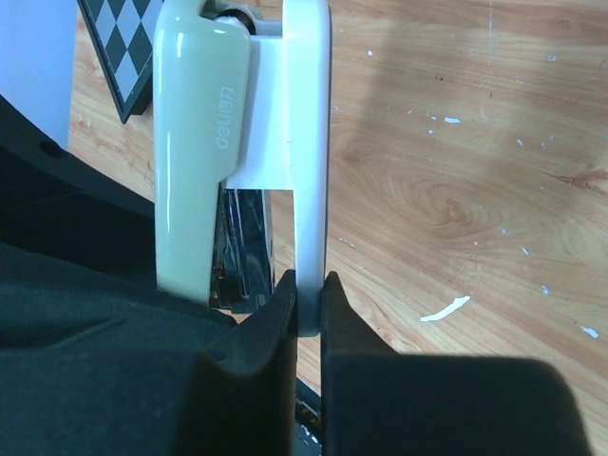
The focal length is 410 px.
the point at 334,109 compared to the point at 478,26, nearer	The point at 478,26
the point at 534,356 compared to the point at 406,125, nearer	The point at 534,356
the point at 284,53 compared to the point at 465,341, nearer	The point at 284,53
